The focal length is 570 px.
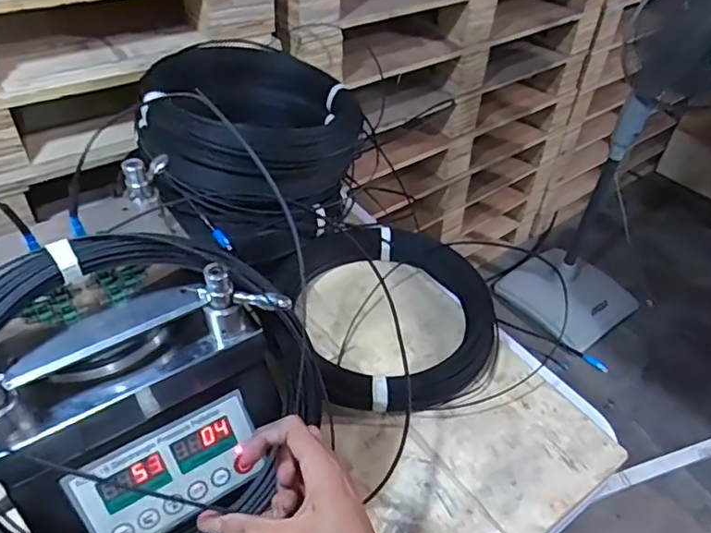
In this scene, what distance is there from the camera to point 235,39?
104.9 centimetres

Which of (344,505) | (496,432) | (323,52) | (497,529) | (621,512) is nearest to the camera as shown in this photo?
(344,505)

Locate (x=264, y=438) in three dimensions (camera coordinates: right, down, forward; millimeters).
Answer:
(-63, 122, 399)

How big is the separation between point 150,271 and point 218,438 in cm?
15.9

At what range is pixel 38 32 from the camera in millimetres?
1069

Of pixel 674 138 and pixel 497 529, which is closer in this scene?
pixel 497 529

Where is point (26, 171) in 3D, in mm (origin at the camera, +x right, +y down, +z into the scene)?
(-517, -147, 945)

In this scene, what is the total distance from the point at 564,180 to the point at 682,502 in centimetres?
117.0

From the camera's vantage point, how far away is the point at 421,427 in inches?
27.24

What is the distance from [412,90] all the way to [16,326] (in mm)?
1166

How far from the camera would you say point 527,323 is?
1954 mm

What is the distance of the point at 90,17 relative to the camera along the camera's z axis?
3.521 ft

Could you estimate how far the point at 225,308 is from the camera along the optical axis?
1.574 feet

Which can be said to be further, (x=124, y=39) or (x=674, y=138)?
(x=674, y=138)

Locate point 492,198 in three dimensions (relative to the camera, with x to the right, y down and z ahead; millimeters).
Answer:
(492, -238, 2043)

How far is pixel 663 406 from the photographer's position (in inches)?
65.60

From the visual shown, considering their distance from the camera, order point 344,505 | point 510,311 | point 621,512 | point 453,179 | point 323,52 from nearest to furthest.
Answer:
point 344,505, point 323,52, point 621,512, point 453,179, point 510,311

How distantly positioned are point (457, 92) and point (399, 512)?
1135 millimetres

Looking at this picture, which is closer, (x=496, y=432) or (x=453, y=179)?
(x=496, y=432)

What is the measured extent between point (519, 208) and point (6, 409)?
193.3cm

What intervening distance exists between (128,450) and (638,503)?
4.584ft

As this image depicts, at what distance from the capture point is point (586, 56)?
70.36 inches

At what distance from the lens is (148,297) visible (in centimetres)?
47.5
